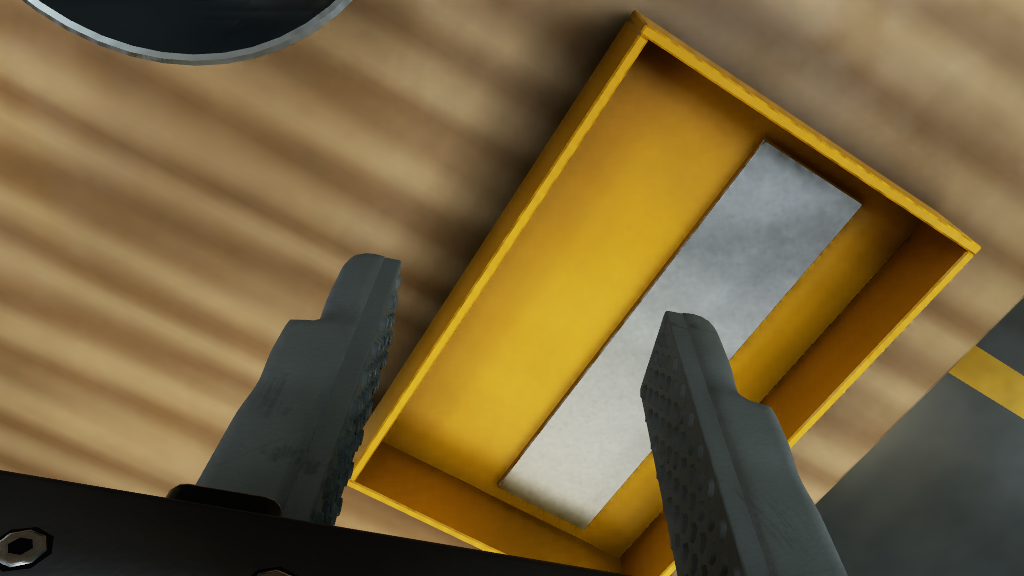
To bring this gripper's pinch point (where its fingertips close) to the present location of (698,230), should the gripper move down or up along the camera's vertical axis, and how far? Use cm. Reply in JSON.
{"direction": "up", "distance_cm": 2.6}

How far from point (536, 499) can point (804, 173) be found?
155mm

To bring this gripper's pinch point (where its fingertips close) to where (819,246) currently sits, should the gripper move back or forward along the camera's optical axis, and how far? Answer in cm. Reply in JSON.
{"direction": "forward", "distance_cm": 10.0}

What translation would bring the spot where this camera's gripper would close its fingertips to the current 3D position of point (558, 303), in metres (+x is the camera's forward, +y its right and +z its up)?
(0.115, 0.013, 0.003)

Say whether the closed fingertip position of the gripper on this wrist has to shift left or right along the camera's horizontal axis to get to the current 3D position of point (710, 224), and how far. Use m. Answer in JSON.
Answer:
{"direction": "right", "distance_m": 0.061}

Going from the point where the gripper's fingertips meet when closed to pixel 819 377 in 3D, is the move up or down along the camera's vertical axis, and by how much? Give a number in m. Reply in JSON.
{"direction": "down", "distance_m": 0.022}

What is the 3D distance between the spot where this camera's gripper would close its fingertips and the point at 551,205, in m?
0.10

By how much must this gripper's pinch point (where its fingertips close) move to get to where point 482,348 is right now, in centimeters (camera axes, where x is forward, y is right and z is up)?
(12.3, -1.3, -1.4)

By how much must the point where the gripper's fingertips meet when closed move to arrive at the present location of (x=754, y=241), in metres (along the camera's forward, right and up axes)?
(0.099, 0.076, 0.023)

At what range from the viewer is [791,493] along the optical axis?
11.5 cm

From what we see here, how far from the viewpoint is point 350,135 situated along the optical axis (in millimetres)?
258

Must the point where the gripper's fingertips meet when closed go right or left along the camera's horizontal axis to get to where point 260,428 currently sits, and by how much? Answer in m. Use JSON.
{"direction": "left", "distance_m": 0.035}

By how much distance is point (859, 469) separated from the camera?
1.42 meters

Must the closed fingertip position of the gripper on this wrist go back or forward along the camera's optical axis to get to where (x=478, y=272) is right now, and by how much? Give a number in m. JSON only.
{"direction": "forward", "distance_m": 0.086}

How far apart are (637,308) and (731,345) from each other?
0.04 metres

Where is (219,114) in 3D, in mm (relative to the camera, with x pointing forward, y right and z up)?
(256, -92, 55)

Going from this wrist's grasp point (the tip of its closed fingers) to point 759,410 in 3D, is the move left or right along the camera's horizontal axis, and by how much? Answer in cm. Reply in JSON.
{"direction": "right", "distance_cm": 3.8}

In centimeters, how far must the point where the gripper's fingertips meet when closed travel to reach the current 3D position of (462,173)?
11.0

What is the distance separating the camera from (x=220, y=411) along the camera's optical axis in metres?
0.31
